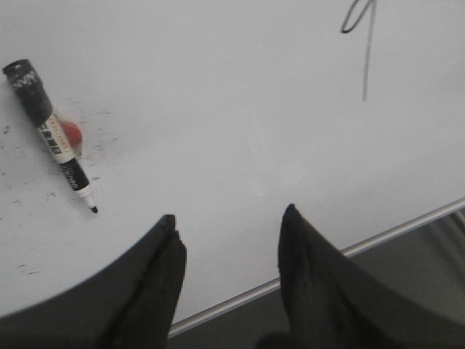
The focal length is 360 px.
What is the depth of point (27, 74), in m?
0.255
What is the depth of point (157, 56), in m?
0.305
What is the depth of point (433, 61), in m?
0.392
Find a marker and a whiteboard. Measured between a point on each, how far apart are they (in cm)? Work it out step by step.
Marker: pixel (25, 80), depth ≈ 25.5 cm
Whiteboard: pixel (220, 112), depth ≈ 34.3 cm
Difference in the image plane ≈ 13.6 cm
Depth difference = 34.3 - 25.5 = 8.8 cm
Straight-line distance = sqrt(difference in the image plane^2 + depth difference^2) = sqrt(13.6^2 + 8.8^2) = 16.2 cm
